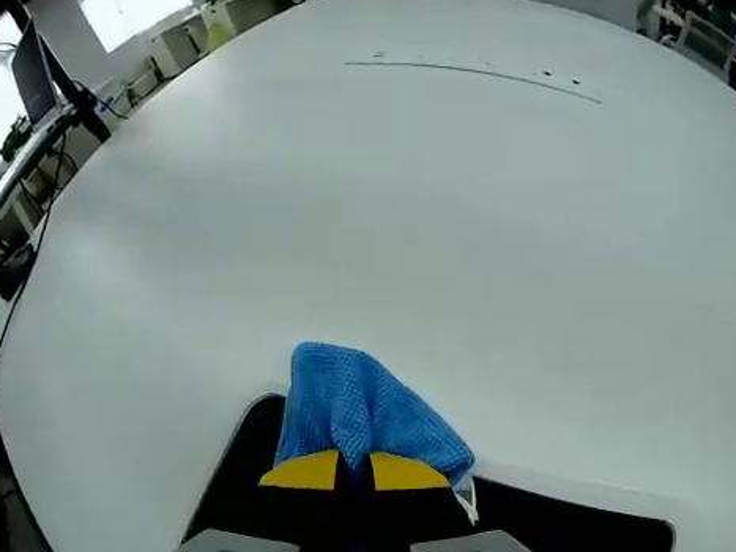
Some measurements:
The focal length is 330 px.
Question: Please report the distance between the lens and the white table seen at (443, 221). I need it in mm.
Answer: 191 mm

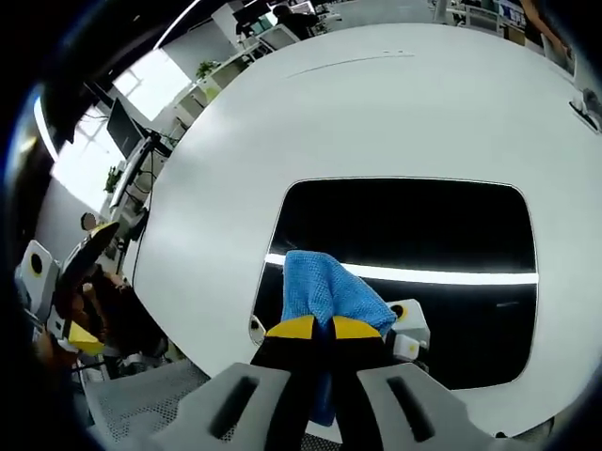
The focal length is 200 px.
Question: Please report the distance between the lens and the cloth seen at (321, 287). I need it in mm.
Answer: 113 mm

